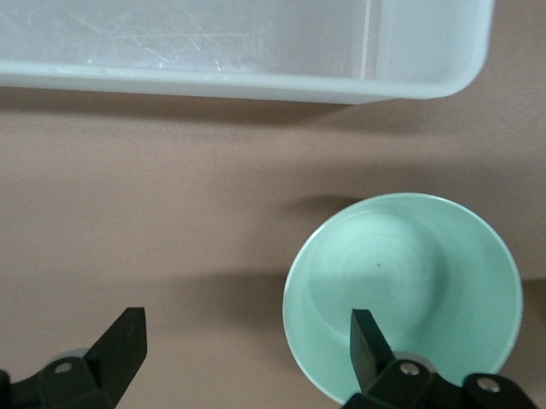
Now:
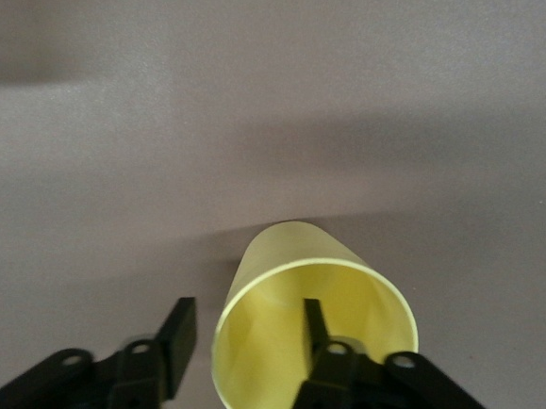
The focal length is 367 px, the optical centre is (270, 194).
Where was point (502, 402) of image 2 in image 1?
out of view
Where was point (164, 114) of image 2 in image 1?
[510, 170]
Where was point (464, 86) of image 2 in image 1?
out of view
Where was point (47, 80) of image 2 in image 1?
[418, 132]
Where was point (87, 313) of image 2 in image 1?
[401, 339]
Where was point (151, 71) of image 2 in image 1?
[507, 133]
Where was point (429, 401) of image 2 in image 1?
on the gripper
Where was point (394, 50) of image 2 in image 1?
out of view
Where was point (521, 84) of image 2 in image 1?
out of view
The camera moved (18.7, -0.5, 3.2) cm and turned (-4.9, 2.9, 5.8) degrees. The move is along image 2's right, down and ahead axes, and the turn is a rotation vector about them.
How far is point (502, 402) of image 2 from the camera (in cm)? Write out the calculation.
In image 1: out of view, so can't triangulate
Estimated depth ~ 24.0 cm
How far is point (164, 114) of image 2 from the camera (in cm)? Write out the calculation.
In image 1: (510, 170)
Lens distortion: small
Without the rotation = (510, 170) rotated by (4.9, -2.9, -5.8) degrees = (482, 117)
Disparity in x = 482 - 164 = 318 px
Pixels from centre = 482 - 270 = 212 px
Depth = (focal length * move right - pixels from centre * move ahead) / disparity = (367 * 18.7 - 212 * 3.2) / 318 = (6862.9 - 678.4) / 318 = 6184.5 / 318 = 19.4 cm
